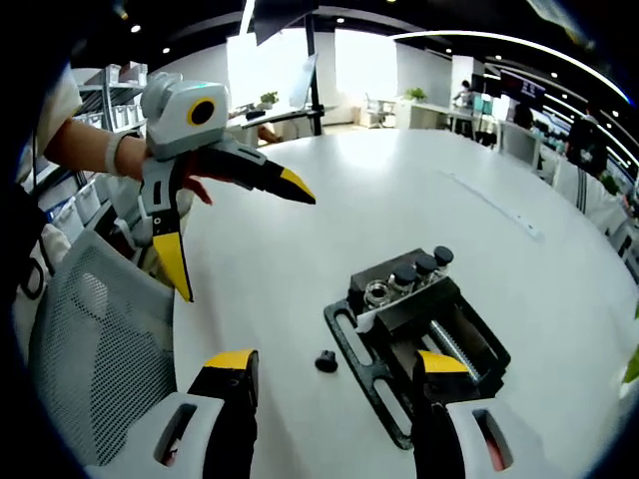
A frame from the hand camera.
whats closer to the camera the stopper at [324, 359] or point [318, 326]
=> The stopper at [324, 359].
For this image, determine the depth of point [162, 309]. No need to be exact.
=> 8 inches.
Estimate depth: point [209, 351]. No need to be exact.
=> 7 inches.
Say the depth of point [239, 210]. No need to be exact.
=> 14 inches.
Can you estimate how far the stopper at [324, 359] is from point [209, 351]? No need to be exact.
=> 5 inches.
